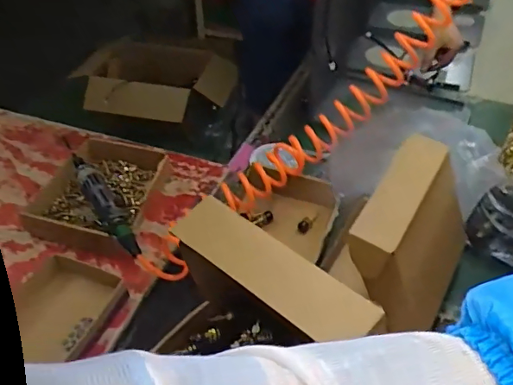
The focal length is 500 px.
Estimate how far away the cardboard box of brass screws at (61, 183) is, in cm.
86.2
